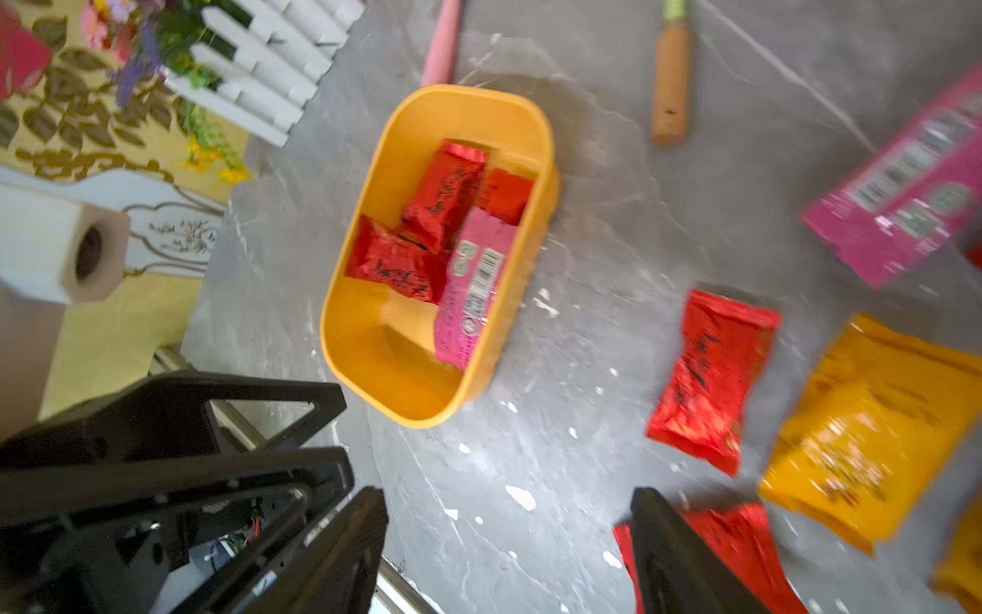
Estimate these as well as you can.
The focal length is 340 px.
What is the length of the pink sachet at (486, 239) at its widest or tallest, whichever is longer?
approximately 0.118 metres
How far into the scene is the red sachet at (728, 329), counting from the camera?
approximately 0.216 metres
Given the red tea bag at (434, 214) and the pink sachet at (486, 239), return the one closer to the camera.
the pink sachet
